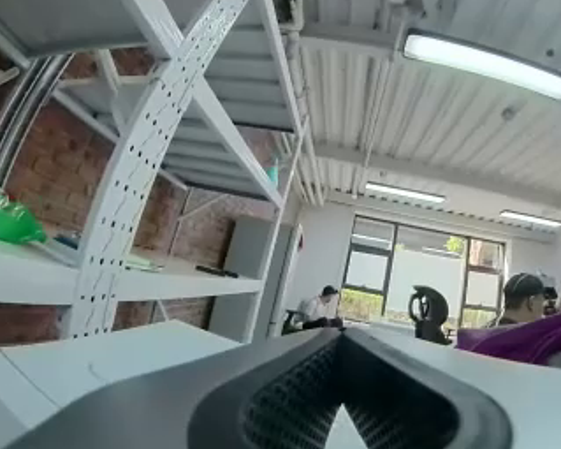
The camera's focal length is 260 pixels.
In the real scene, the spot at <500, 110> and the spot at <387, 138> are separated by 1.36 m, point to point.
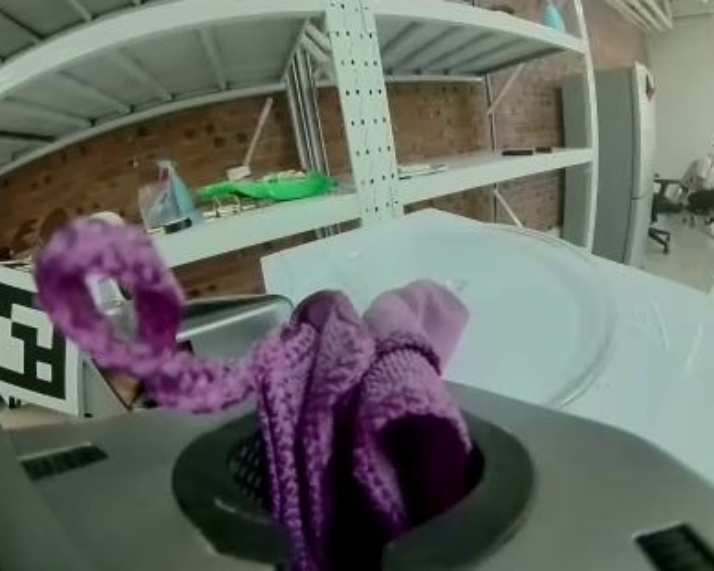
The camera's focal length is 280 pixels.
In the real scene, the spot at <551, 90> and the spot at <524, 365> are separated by 2.27 m, point to point.
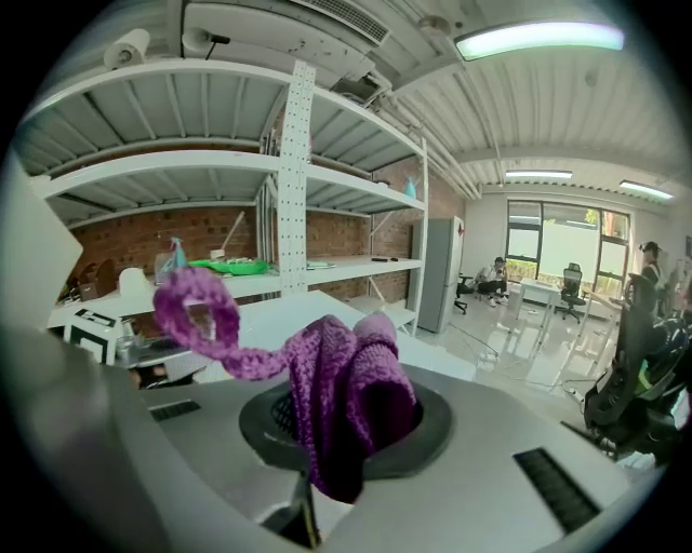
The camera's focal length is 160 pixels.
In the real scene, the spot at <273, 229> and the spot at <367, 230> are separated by 0.97 m, point to point.
